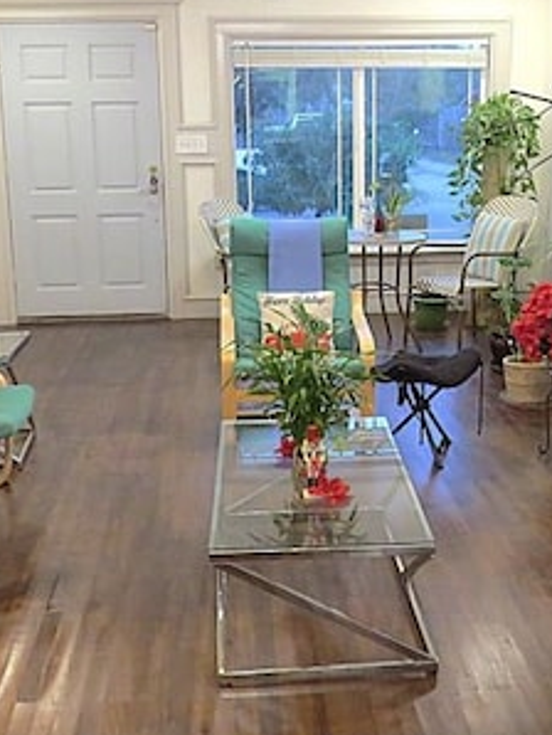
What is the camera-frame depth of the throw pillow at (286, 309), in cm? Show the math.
Edges: (259, 315), (333, 310)
True span parallel to the image plane ≈ 35.0 cm
Span in the image = √((333 - 259)² + (315 - 310)²) = 74 px
Focal length ≈ 1080 px
Distance from the camera = focal length · true span / span in the image = 1080 · 35.0 / 74 = 510.8 cm
